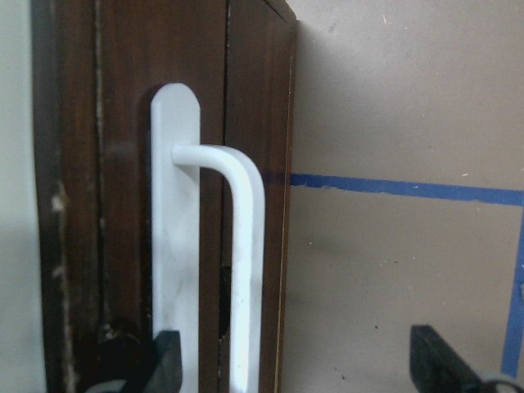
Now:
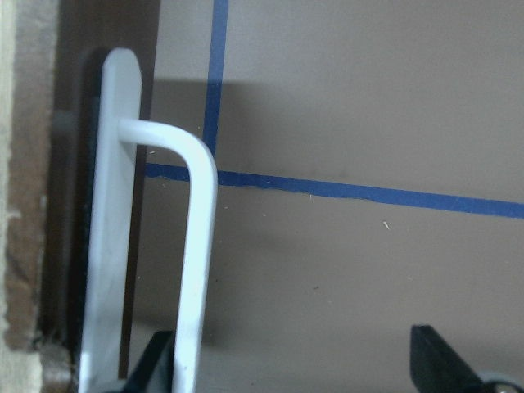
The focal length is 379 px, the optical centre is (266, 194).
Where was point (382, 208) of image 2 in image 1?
out of view
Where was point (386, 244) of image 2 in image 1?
out of view
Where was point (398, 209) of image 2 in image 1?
out of view
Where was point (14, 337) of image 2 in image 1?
out of view
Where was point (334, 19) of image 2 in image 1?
out of view
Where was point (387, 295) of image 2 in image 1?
out of view
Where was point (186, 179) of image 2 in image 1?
[507, 203]
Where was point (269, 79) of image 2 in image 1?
out of view
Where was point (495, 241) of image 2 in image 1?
out of view
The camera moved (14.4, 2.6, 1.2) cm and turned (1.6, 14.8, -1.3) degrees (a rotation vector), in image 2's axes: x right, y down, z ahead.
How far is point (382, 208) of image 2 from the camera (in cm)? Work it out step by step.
In image 1: out of view, so can't triangulate
Estimated depth ≈ 25.0 cm
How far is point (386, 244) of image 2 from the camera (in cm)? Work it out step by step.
In image 1: out of view, so can't triangulate
Estimated depth ≈ 25.2 cm
